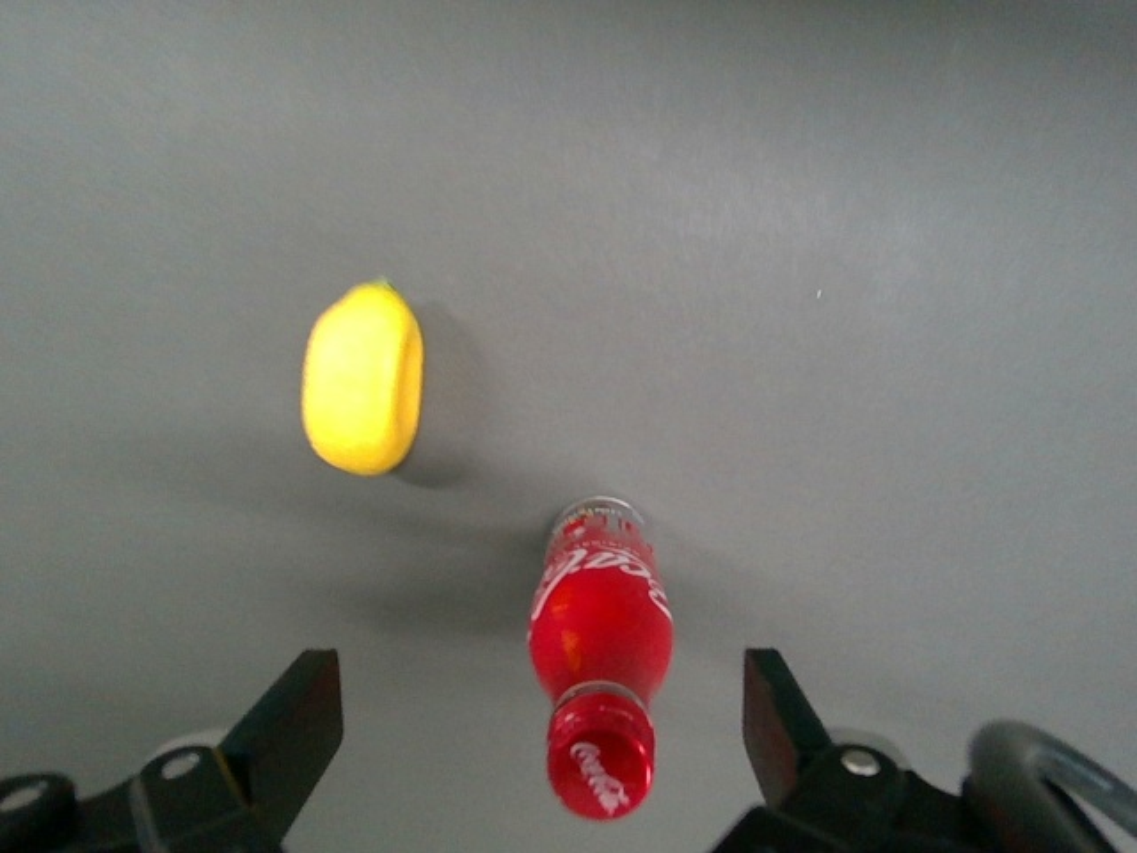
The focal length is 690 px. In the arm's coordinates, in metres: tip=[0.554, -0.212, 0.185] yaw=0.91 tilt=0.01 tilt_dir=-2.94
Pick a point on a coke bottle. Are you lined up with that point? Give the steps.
Coke bottle: at (597, 617)
Where the gripper would land: (561, 492)
Offset right in the picture ≈ 0.015 m
Offset up in the picture ≈ -0.011 m
Picture right, in the arm's axes = (cos(yaw), sin(yaw)) = (cos(0.91), sin(0.91)) = (0.614, 0.790)
Picture up, in the arm's axes = (-sin(yaw), cos(yaw)) = (-0.790, 0.614)
Move = offset right × picture right + offset up × picture up = 0.015 × (0.614, 0.790) + (-0.011) × (-0.790, 0.614) = (0.018, 0.005) m
New position = tip + move = (0.554, -0.212) + (0.018, 0.005) = (0.572, -0.207) m
Length of the move = √(0.018² + 0.005²) = 0.019 m
Lined up (within 0.02 m)? 0.019 < 0.02, so yes
